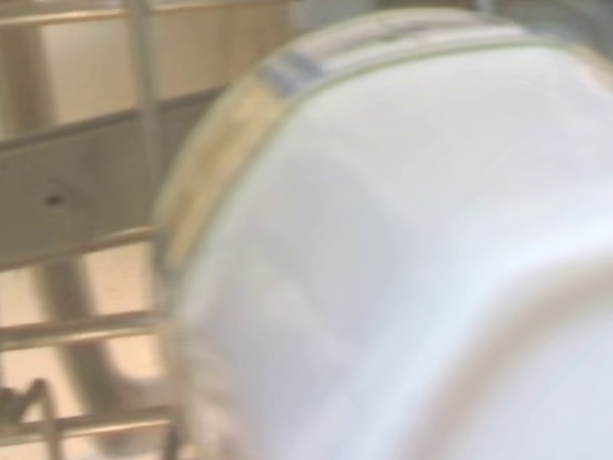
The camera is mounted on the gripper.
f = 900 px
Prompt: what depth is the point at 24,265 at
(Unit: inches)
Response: Roughly 9.0 inches.

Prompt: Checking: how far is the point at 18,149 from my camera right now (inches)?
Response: Roughly 8.7 inches.

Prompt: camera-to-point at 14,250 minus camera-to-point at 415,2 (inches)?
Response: Roughly 1.6 inches.

